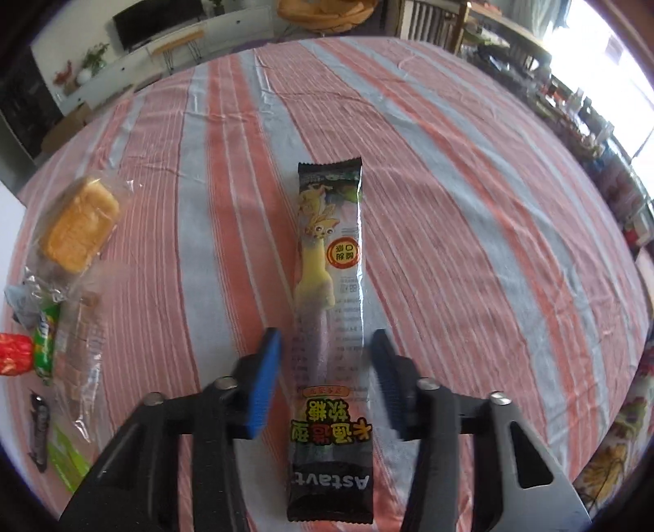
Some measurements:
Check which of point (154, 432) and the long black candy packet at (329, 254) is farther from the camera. long black candy packet at (329, 254)
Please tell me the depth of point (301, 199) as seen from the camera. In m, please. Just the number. 0.133
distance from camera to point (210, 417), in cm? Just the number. 6.1
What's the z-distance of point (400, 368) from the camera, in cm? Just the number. 8.6
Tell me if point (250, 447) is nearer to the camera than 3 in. No
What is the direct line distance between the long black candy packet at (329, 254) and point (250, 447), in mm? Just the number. 109
